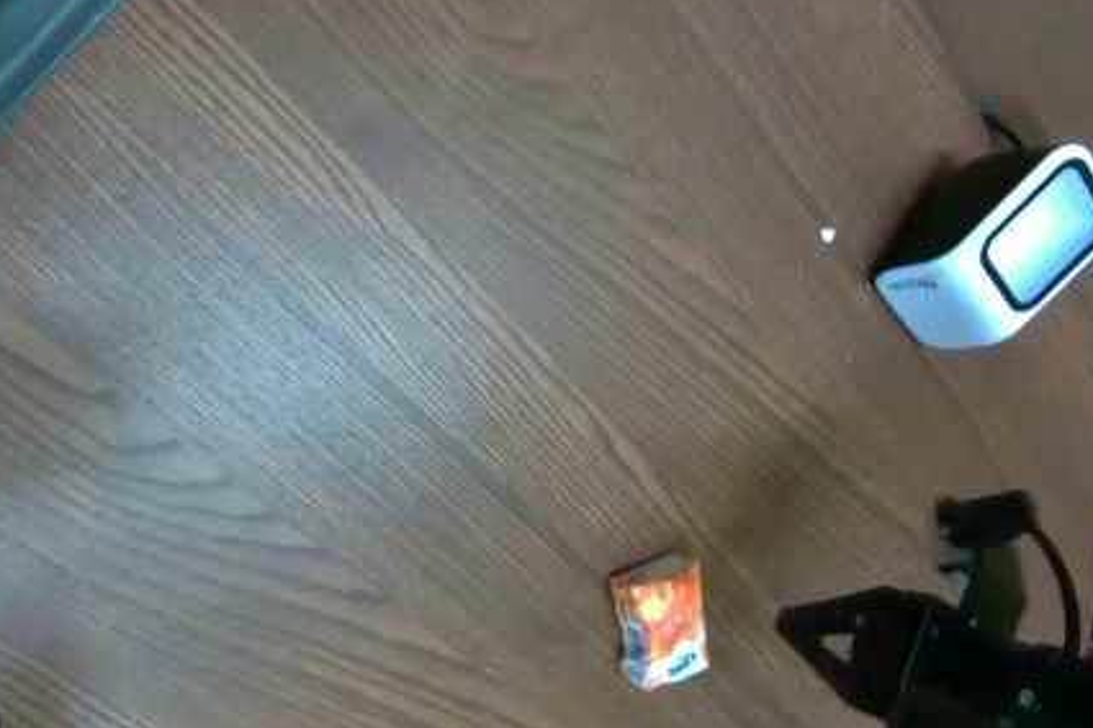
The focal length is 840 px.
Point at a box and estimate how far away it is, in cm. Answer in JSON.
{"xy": [657, 618], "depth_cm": 51.7}
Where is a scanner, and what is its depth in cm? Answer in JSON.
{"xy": [996, 245], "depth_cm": 53.0}
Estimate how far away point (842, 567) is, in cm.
60.8
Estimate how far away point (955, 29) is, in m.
0.575
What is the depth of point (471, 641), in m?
0.486
